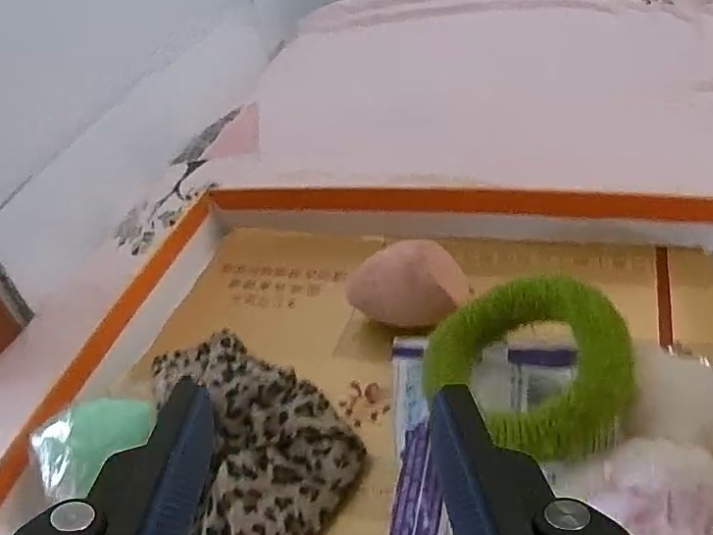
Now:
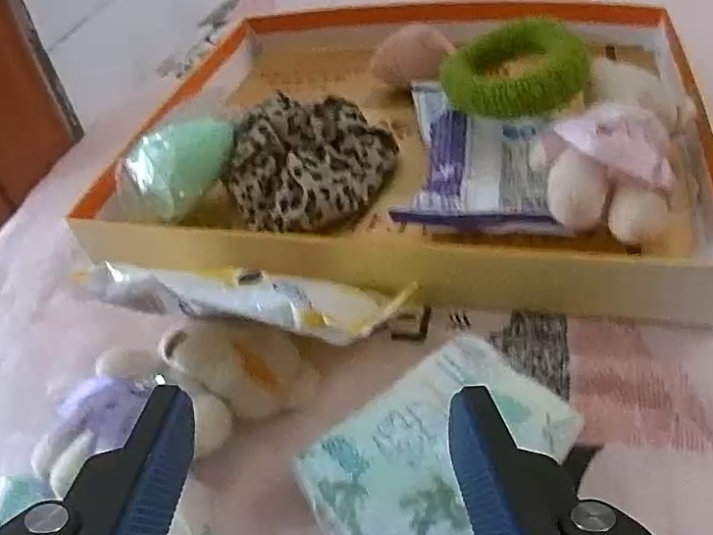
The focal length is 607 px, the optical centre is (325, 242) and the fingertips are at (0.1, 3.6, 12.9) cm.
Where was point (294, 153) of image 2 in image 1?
[230, 454]
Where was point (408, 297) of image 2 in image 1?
out of view
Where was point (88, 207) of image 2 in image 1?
out of view
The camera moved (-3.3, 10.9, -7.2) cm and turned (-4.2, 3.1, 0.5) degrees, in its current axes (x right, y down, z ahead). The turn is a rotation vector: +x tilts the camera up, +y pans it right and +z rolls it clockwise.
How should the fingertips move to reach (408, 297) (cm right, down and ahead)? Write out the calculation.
Match in image 1: out of view, so can't triangulate
Depth: about 22.9 cm
Right of the camera = (x - centre x) * depth / focal length = (408 - 325) * 22.9 / 607 = 3.1 cm
Down from the camera = (y - centre y) * depth / focal length = (297 - 242) * 22.9 / 607 = 2.1 cm
Offset = (right, down, depth) - fingertips = (3.1, 2.1, 22.9) - (0.1, 3.6, 12.9) = (3.0, -1.5, 10.0) cm
Would closing now pinch that exact spot? no
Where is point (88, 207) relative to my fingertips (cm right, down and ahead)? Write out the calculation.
Match in image 1: out of view, so can't triangulate
Depth: about 29.5 cm
Right of the camera: about -12.2 cm
Down from the camera: about -1.8 cm
Offset = (right, down, depth) - fingertips = (-12.2, -1.8, 29.5) - (0.1, 3.6, 12.9) = (-12.3, -5.4, 16.6) cm
Would closing now pinch that exact spot? no
